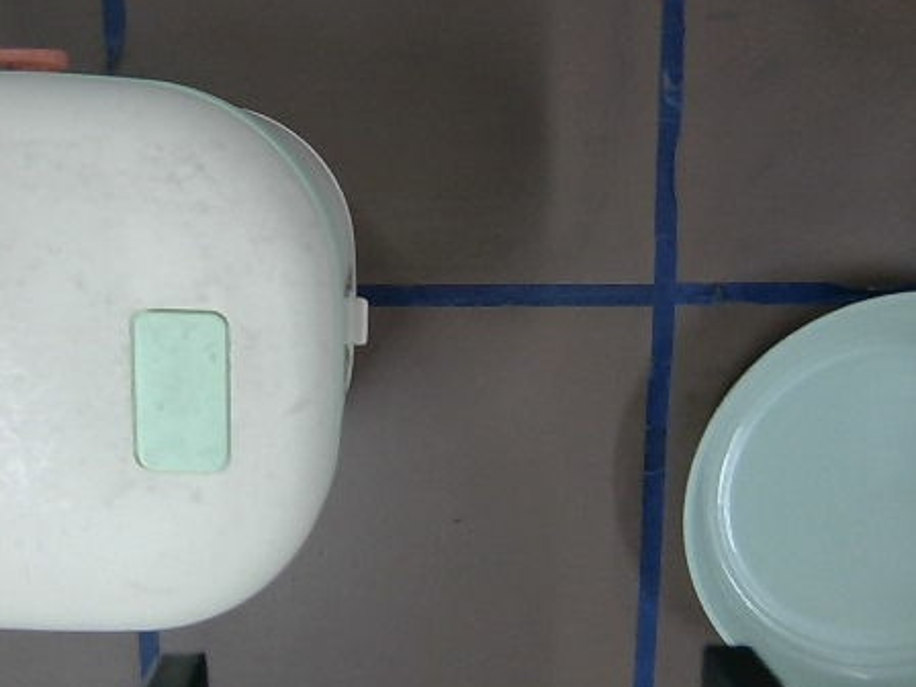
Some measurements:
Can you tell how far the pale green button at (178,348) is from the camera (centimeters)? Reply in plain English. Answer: In this image, the depth of the pale green button at (178,348) is roughly 25.4 centimeters.
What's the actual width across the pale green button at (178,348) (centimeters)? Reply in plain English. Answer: The true width of the pale green button at (178,348) is 2.5 centimeters.
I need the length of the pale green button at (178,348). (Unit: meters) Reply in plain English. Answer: The estimate for the length of the pale green button at (178,348) is 0.044 meters.
